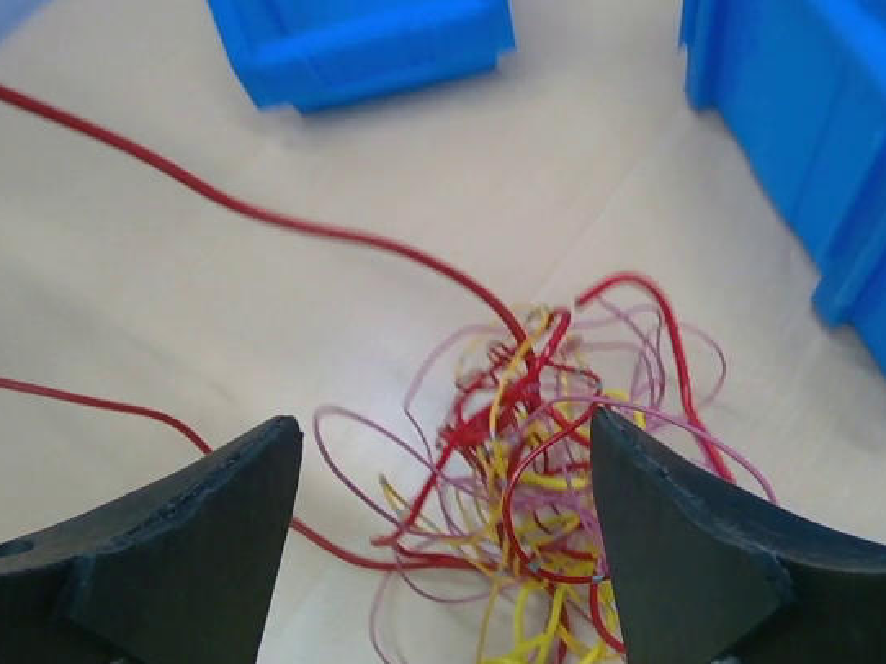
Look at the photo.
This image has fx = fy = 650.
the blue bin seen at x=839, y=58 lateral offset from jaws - Right: 12.9 cm.
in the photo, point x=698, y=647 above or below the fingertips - Below.
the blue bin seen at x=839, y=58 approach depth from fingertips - 12.5 cm.
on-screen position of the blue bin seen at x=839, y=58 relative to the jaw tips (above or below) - Above.
